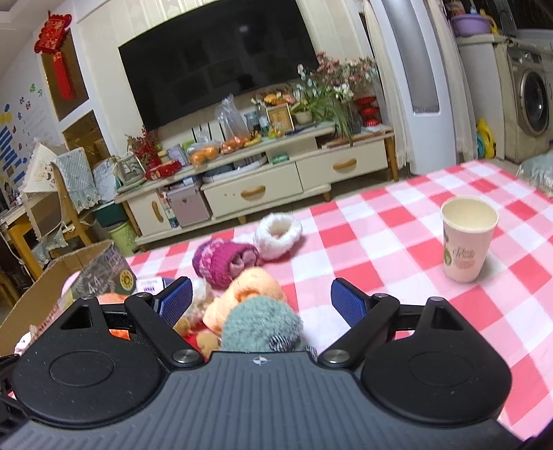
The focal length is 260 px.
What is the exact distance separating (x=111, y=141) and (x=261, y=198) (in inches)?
45.54

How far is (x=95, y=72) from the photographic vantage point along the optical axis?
48.57 inches

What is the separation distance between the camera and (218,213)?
139.7cm

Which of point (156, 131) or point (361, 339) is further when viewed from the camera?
point (156, 131)

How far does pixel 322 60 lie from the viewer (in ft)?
4.123

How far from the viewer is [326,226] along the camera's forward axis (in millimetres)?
418

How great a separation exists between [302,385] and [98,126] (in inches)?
79.86

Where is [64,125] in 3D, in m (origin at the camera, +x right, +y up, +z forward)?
(-1.604, 0.830, 1.380)

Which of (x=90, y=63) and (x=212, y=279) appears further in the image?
(x=90, y=63)

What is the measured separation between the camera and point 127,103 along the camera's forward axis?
1366 mm

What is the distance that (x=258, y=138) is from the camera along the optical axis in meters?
1.313

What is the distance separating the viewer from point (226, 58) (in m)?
1.214

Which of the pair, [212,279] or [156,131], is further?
[156,131]

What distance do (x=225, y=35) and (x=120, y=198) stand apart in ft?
3.736

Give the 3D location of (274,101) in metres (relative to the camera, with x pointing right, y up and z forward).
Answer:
(0.025, 0.769, 1.376)

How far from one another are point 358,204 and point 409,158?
42.69 inches

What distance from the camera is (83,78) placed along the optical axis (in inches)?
48.96

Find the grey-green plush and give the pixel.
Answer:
(259, 323)
